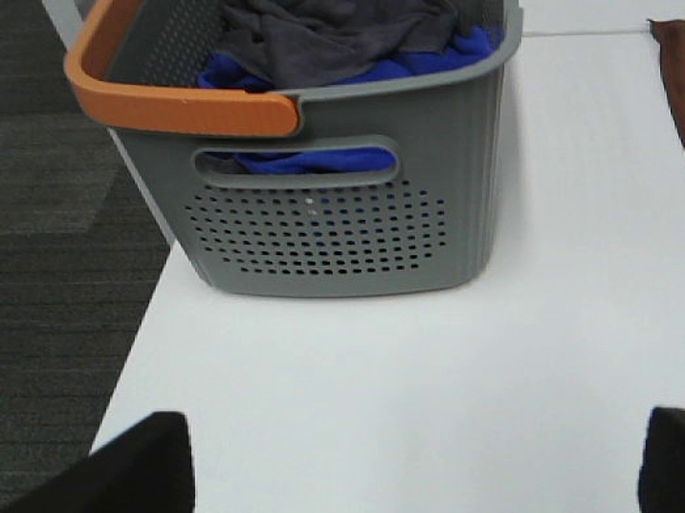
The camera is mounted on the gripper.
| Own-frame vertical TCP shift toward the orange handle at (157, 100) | up |
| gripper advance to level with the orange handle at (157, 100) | 25.9 centimeters |
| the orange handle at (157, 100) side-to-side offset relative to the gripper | left: 13.4 centimeters |
